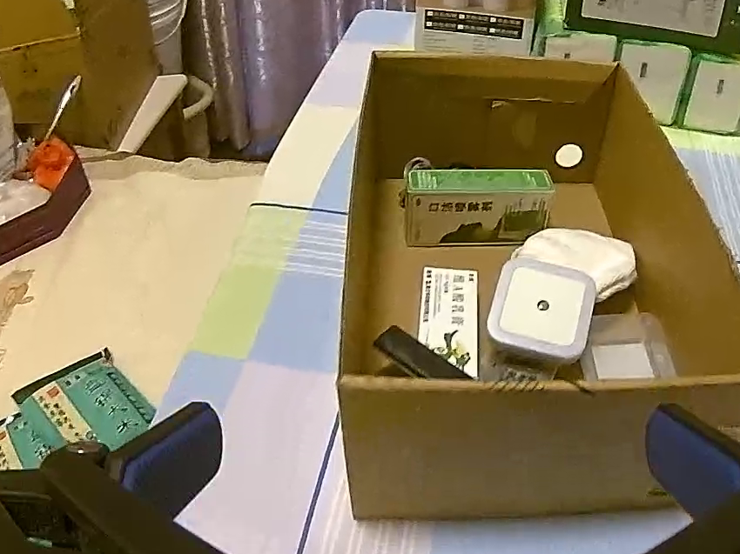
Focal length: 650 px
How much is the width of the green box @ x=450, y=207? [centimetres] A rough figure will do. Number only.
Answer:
6
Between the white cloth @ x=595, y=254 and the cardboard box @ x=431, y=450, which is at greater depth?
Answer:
white cloth
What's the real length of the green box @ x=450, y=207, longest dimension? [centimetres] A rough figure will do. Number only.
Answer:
12
